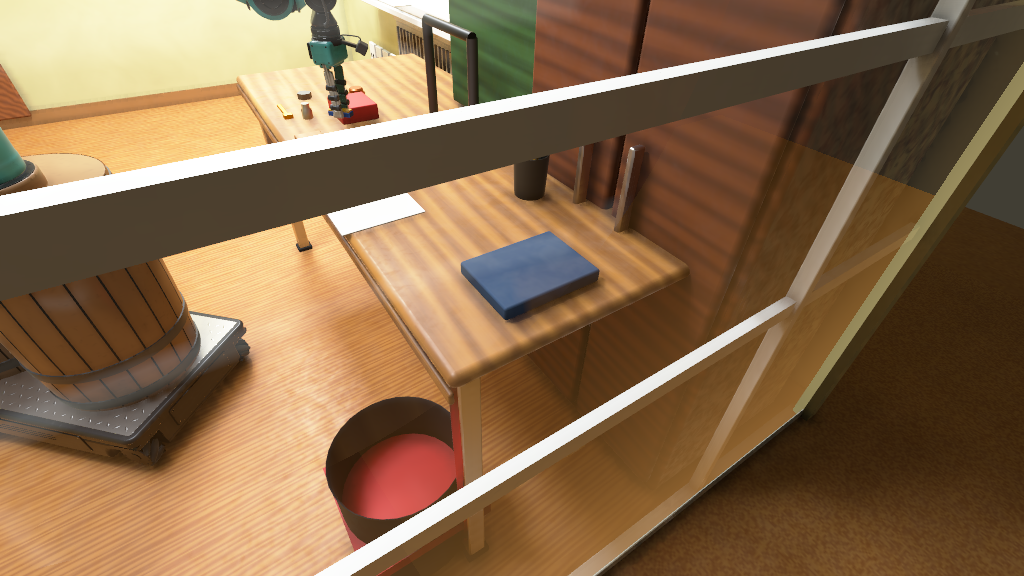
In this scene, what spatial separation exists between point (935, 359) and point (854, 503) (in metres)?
0.81

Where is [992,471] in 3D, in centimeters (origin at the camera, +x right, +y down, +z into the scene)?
(141.4, 54.0, 139.9)

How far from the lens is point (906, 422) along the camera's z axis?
152.4 centimetres

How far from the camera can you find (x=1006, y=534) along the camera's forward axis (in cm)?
125.9

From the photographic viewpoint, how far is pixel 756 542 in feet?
4.02

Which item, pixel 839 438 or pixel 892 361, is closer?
pixel 839 438

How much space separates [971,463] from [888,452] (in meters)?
0.23

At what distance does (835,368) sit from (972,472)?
0.52 metres

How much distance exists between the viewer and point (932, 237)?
1079mm

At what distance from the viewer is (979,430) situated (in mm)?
1508

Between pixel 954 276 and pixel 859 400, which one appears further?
pixel 954 276

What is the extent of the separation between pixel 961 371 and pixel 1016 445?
0.986ft

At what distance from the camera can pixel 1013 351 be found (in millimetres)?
1783

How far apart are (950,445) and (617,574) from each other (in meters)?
1.15

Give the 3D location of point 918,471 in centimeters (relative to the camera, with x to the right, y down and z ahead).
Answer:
(119.1, 53.8, 139.3)

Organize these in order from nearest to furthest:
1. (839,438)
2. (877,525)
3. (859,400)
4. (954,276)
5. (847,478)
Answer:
(877,525) < (847,478) < (839,438) < (859,400) < (954,276)

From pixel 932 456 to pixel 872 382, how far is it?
0.28 m

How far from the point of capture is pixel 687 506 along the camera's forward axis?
4.237 feet

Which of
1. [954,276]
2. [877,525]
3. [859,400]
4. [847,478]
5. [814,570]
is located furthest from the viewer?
[954,276]

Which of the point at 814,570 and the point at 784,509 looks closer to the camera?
the point at 814,570

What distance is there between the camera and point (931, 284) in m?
2.09

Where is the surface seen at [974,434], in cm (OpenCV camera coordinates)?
(145.6, 46.1, 149.6)

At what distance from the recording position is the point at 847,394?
1.60 metres
